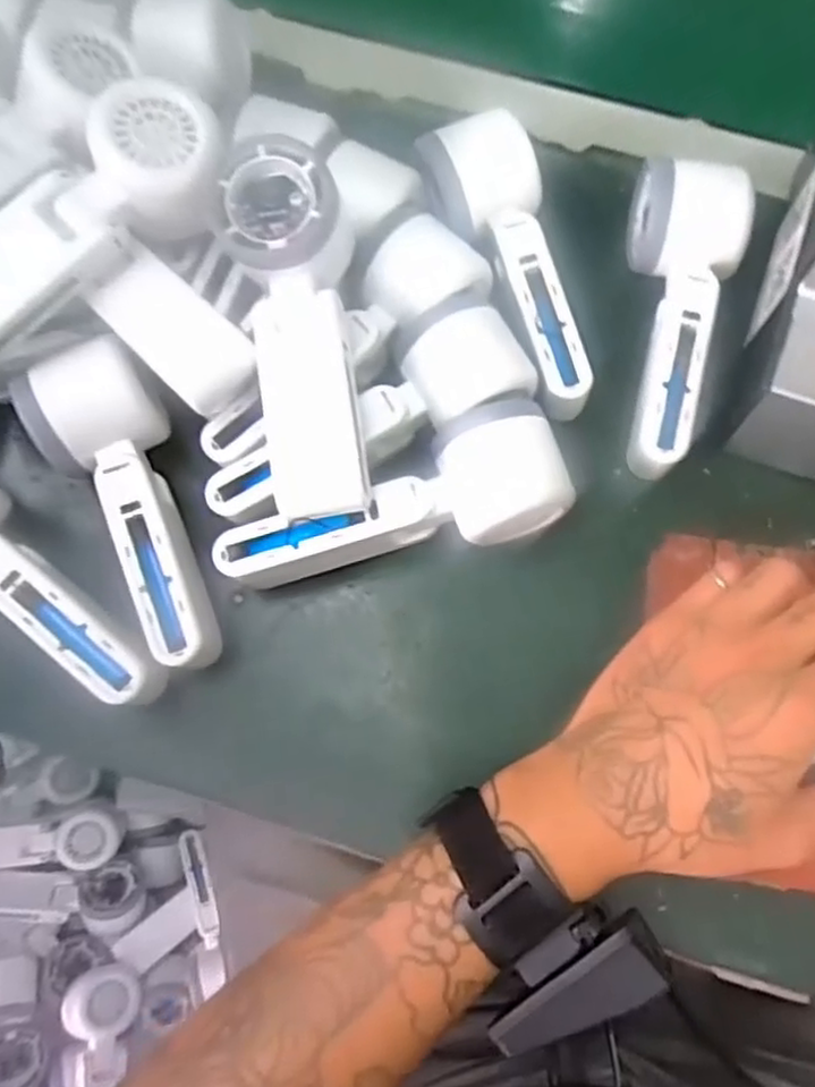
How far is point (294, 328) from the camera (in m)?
0.336
